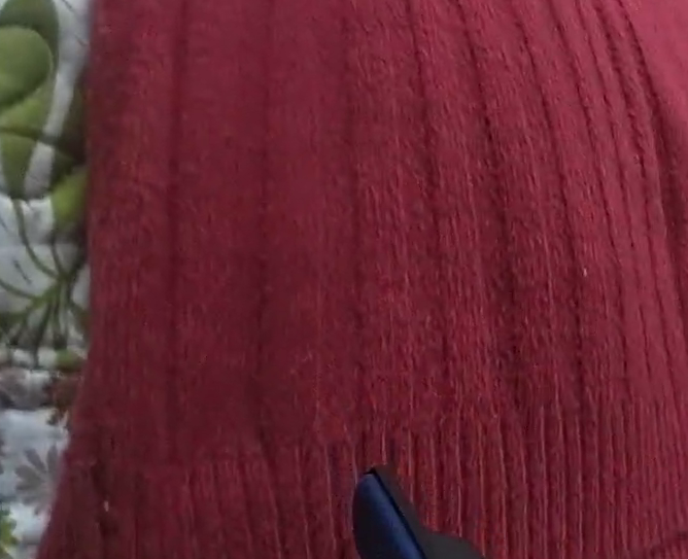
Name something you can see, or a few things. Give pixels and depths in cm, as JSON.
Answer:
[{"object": "dark red ribbed knit sweater", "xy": [433, 147], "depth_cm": 16.1}]

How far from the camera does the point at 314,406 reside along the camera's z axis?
0.127m

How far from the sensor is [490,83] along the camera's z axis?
18.1 cm

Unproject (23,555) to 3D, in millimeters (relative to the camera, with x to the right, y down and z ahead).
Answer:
(-57, 52, 98)

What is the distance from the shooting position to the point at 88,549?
0.327 ft

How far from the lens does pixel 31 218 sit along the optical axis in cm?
11.4

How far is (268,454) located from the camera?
0.393ft

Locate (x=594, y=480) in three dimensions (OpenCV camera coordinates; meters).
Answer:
(0.074, 0.054, 0.165)

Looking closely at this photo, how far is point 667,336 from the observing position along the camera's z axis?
20.1cm

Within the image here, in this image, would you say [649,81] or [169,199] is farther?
[649,81]

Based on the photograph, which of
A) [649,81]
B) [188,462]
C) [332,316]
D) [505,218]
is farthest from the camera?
[649,81]

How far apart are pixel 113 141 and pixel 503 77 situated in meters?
0.123

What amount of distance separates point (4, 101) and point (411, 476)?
0.121m

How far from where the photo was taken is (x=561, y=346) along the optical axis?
168 mm

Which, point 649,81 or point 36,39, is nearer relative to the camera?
point 36,39

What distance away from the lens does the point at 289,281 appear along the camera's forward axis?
5.05 inches

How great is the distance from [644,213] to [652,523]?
0.338 ft

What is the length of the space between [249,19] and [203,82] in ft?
0.083
